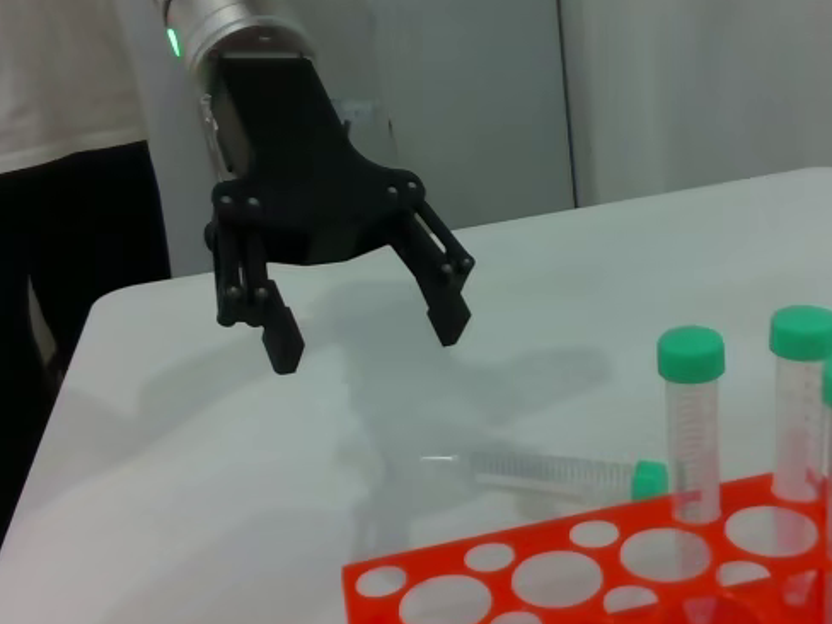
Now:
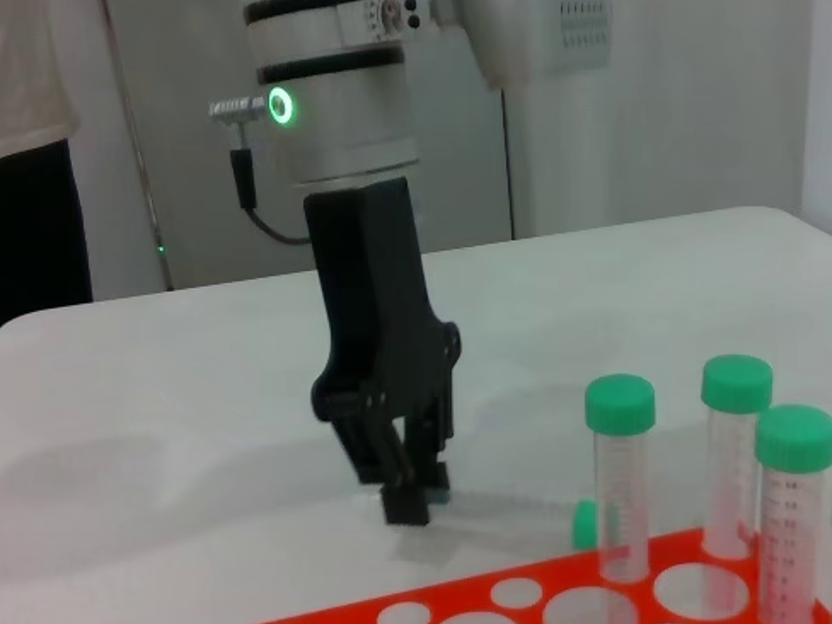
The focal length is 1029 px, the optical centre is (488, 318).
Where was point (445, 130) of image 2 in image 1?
[505, 101]
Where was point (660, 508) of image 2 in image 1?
[729, 463]
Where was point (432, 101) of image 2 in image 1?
[491, 72]
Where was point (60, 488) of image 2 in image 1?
[157, 450]
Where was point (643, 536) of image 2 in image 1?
[714, 481]
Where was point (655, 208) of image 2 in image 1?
[719, 172]
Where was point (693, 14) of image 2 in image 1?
out of view
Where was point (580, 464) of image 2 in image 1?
[649, 422]
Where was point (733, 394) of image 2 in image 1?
[801, 342]
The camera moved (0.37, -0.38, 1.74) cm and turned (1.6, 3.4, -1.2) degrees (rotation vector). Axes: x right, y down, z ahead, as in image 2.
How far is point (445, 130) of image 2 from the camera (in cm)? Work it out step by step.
Match in image 1: (505, 101)
Lens distortion: small
Corrected for the turn = (505, 101) rotated by (-1.6, -3.4, 1.2) degrees = (448, 130)
Disparity in x = 448 - 445 = 3 px, too small to triangulate
Estimated depth ≈ 211.8 cm
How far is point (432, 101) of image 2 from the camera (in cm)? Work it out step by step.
Match in image 1: (491, 72)
Lens distortion: small
Corrected for the turn = (491, 72) rotated by (-1.6, -3.4, 1.2) degrees = (435, 101)
Disparity in x = 435 - 432 = 3 px, too small to triangulate
Estimated depth ≈ 209.2 cm
